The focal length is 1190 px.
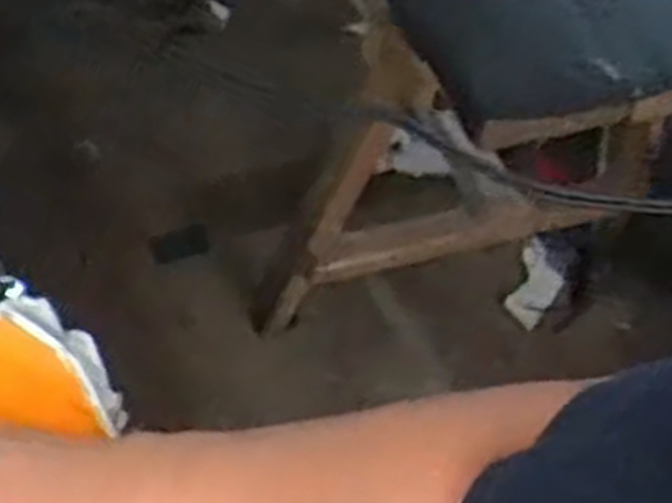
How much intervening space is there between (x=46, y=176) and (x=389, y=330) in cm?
46.3

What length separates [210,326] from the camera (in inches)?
57.41

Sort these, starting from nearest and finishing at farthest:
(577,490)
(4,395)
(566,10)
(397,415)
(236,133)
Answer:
(577,490) → (397,415) → (4,395) → (566,10) → (236,133)

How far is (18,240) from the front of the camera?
1.355 m

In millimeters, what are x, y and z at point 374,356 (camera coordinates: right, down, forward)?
(48, 133, 1535)

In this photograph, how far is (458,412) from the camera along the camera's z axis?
0.452m

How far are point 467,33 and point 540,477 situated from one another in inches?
31.73

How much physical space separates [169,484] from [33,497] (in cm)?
4.6

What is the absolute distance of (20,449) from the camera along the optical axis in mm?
408

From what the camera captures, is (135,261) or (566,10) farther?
(135,261)

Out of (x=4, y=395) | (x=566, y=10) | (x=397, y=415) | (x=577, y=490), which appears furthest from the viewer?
(x=566, y=10)

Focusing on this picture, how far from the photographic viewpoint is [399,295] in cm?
146.5

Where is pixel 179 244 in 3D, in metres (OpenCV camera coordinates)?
(-0.196, -0.008, 1.485)

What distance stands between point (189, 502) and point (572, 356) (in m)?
1.219

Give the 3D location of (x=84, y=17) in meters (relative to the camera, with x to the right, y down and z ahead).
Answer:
(-0.364, -0.339, 1.695)

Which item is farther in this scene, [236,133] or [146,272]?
[236,133]

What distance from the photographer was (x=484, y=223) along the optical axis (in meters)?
1.372

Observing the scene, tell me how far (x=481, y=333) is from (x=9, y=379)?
1076 millimetres

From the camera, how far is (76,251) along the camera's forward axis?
1.399 meters

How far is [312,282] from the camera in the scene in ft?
4.508

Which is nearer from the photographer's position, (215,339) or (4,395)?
(4,395)

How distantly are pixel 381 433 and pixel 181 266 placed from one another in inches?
41.28

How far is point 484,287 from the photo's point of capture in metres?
1.491
